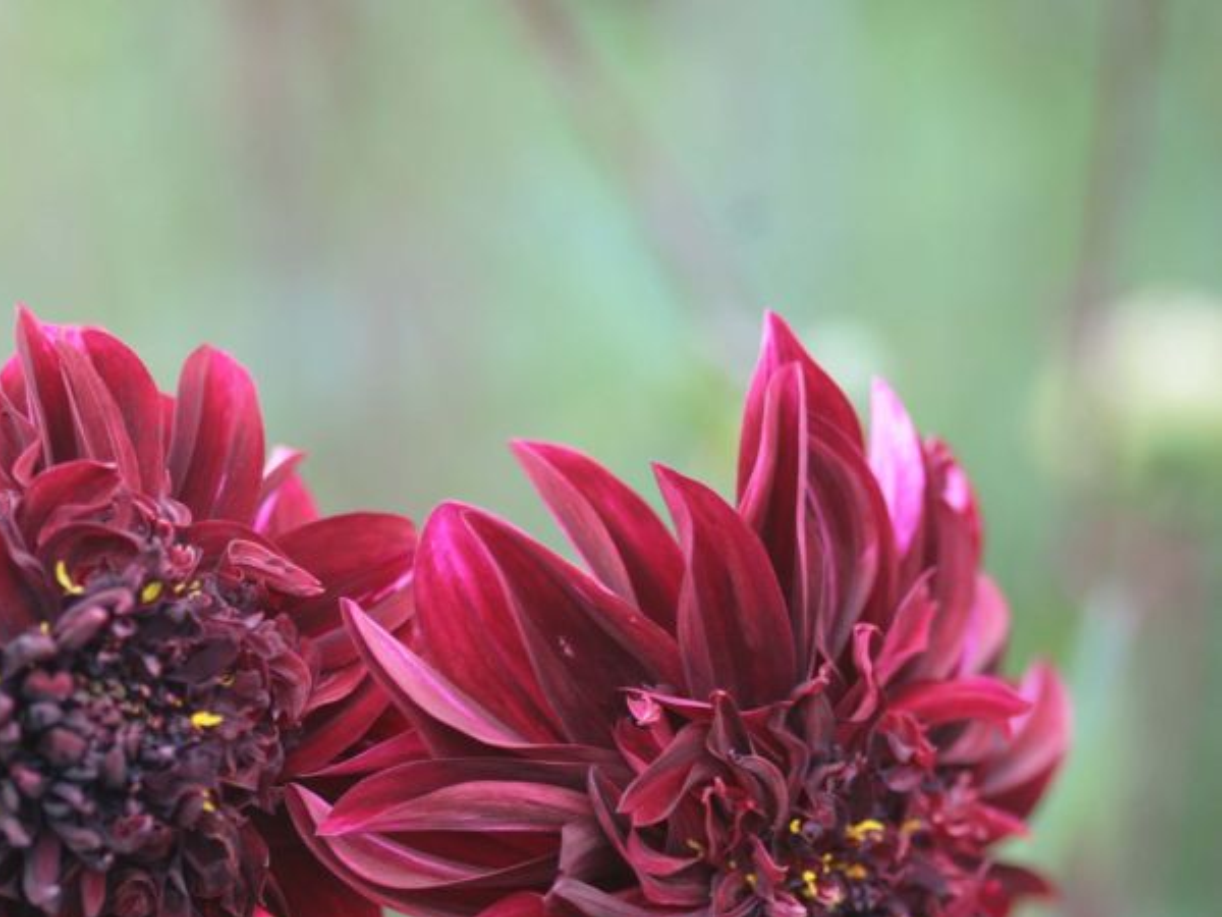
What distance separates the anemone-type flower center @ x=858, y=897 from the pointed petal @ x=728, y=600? 3.0 cm
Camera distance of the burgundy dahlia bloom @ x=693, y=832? 25.6 cm
